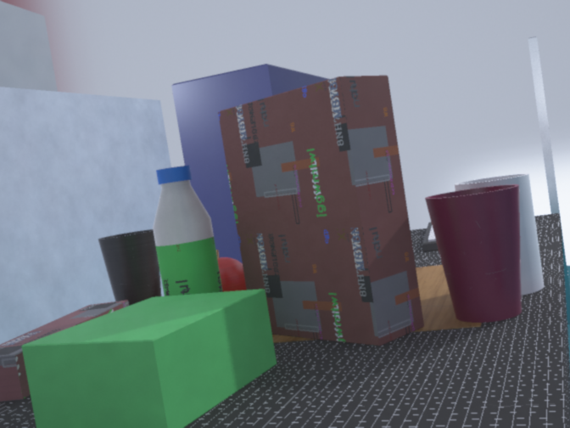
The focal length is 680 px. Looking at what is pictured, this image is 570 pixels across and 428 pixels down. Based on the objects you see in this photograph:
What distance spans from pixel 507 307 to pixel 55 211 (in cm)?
84.9

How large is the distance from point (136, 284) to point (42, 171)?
479 mm

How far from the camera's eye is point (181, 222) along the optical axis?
1.958ft

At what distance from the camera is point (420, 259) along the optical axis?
94.1cm

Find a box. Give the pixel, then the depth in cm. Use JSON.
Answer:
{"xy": [324, 211], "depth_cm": 55.3}

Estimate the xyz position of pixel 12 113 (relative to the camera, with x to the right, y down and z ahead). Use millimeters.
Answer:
(-434, -160, 1111)

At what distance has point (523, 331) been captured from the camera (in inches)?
20.04

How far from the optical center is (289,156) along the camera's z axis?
0.575 metres

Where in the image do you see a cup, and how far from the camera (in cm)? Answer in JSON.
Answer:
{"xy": [480, 250], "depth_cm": 53.9}

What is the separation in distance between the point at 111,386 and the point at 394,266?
238 millimetres

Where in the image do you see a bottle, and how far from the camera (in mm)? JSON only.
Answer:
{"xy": [184, 237], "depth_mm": 597}

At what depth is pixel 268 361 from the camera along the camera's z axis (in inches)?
20.49

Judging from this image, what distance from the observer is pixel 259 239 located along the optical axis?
2.043 feet

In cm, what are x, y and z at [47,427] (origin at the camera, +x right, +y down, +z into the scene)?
(-15.5, 14.0, 45.5)

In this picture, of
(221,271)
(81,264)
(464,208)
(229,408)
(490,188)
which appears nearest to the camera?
(229,408)

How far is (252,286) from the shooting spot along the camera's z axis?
25.26 inches

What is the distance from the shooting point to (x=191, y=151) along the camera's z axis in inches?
67.67

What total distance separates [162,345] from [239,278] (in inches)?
14.65

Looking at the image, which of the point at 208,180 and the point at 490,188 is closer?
the point at 490,188

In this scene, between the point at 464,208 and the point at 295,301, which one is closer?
the point at 464,208
